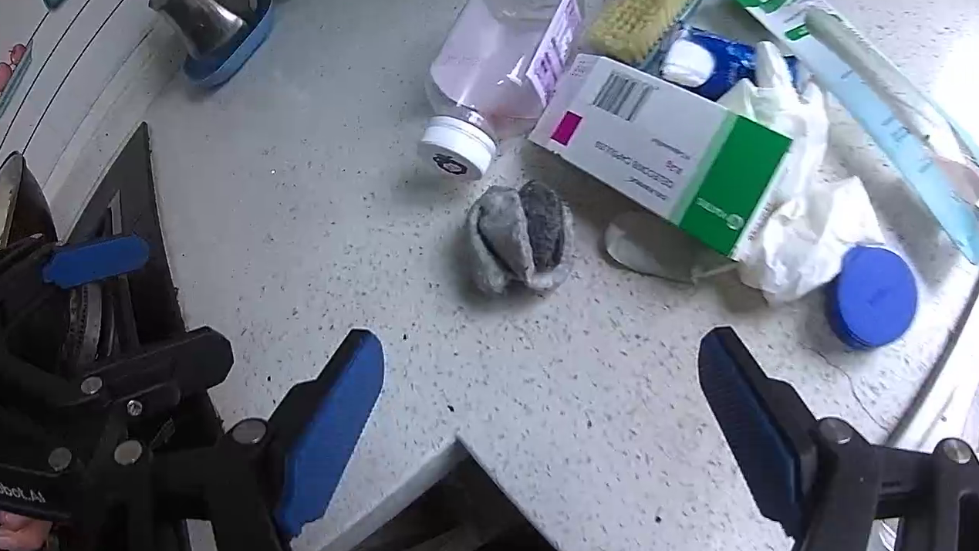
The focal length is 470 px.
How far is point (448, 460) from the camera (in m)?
0.204
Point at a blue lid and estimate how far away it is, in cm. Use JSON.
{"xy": [869, 297], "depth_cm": 16.4}
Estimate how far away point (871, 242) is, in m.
0.177
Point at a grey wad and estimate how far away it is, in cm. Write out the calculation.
Pixel: (520, 245)
Edge pixels: (515, 187), (520, 286)
Apparent size = √((520 − 515)² + (286 − 187)²) = 99 px
Physical size ≈ 4.5 cm
Distance = focal length × physical size ÷ apparent size = 470 × 4.5 ÷ 99 = 21.4 cm
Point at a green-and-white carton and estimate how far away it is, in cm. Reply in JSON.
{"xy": [666, 153], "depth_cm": 19.7}
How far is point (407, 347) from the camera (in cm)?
22.6
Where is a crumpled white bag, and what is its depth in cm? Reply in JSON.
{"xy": [801, 214], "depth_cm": 18.4}
